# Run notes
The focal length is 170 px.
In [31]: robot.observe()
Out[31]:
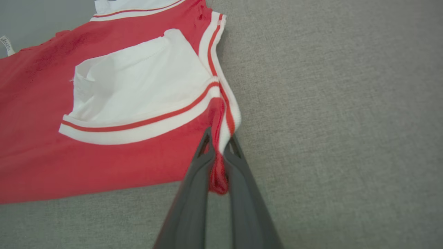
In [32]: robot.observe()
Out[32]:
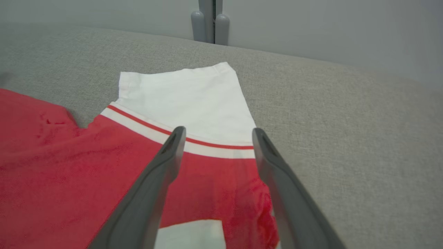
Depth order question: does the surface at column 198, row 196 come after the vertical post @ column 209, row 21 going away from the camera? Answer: No.
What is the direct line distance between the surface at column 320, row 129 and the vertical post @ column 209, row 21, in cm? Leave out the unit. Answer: 44.4
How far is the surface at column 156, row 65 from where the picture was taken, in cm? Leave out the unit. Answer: 20.7
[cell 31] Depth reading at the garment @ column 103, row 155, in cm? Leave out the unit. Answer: 14.8
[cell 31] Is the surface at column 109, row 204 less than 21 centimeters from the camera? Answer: Yes.
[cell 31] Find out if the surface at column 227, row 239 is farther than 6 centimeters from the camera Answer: Yes.
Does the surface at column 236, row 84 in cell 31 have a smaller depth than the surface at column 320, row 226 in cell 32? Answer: No.
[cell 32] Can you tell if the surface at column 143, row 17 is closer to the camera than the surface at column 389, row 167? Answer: No.
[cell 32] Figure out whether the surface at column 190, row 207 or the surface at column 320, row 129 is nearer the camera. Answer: surface at column 190, row 207
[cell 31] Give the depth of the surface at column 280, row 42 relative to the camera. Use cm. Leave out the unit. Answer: 16.3
